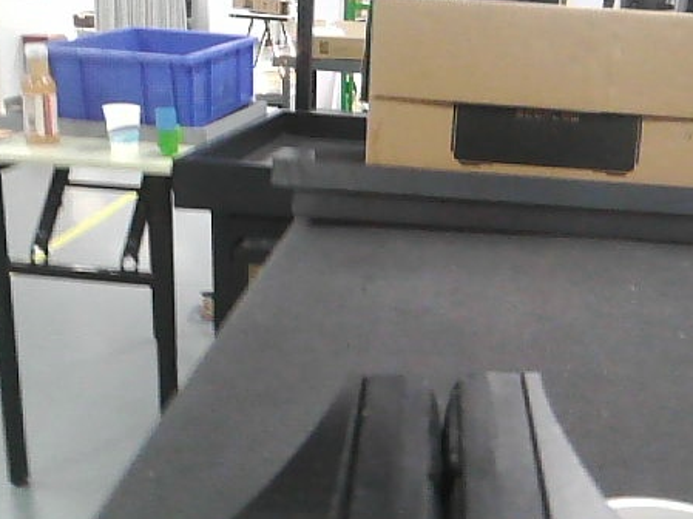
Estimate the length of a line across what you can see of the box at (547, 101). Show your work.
True size ~ 21.6 cm
Edges: (542, 175), (554, 5)
Apparent size = sqrt((554 - 542)**2 + (175 - 5)**2) = 170 px
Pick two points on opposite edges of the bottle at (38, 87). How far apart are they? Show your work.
True size ~ 19.5 cm
Edges: (36, 43), (42, 142)
Apparent size = sqrt((42 - 36)**2 + (142 - 43)**2) = 99 px
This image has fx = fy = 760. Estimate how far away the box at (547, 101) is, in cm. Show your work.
Depth = focal length * true size / apparent size = 760 * 21.6 / 170 = 96.6 cm
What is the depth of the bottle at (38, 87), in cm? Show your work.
Depth = focal length * true size / apparent size = 760 * 19.5 / 99 = 149.7 cm
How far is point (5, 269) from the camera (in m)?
1.52
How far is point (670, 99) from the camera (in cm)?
98.2
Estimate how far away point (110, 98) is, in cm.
155.5
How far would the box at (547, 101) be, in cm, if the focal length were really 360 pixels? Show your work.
Depth = focal length * true size / apparent size = 360 * 21.6 / 170 = 45.7 cm
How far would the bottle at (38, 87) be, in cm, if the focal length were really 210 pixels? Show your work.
Depth = focal length * true size / apparent size = 210 * 19.5 / 99 = 41.4 cm
